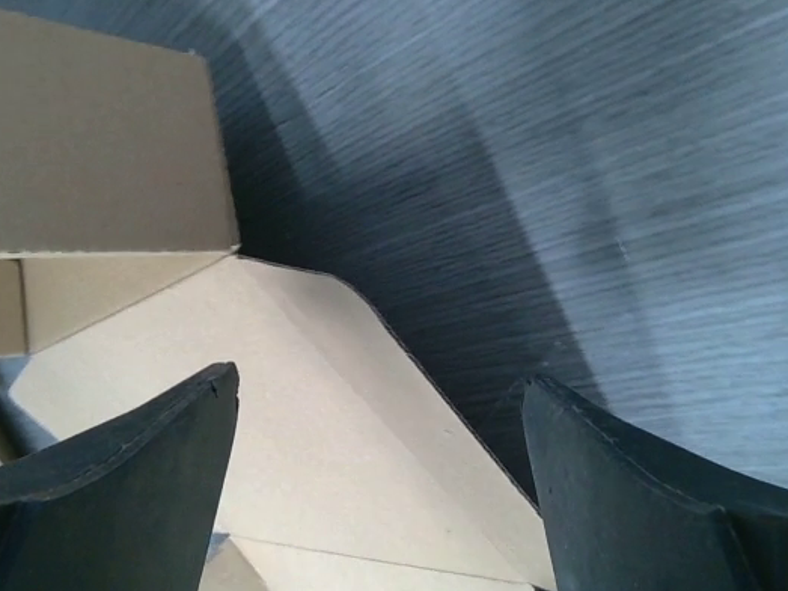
In a straight line, how far is the box seen at x=71, y=225 from the fingertips?
1: 85 millimetres 2: 126 millimetres
1
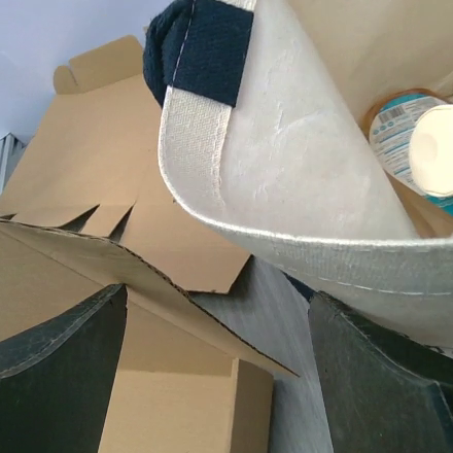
In a straight line, how far is the box seen at x=188, y=417 from the fingertips?
1: 132 millimetres 2: 217 millimetres
2
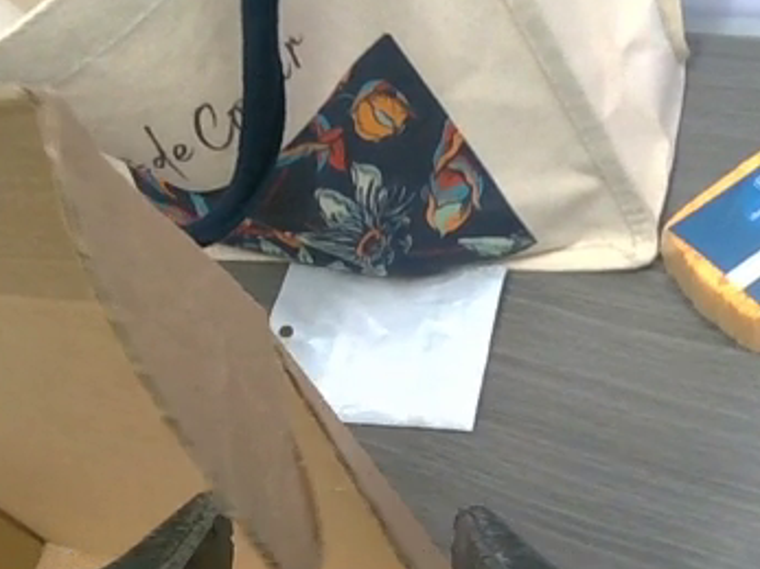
In a straight line, how far is the white paper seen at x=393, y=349 from the fingertips?
1: 290 millimetres 2: 520 millimetres
1
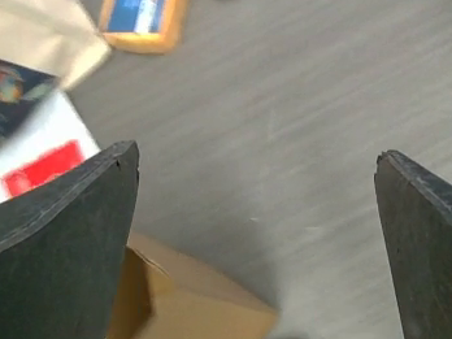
In a straight line, how far is the box seen at x=186, y=331 from the fingertips?
1: 141 millimetres 2: 306 millimetres 3: 666 millimetres
1
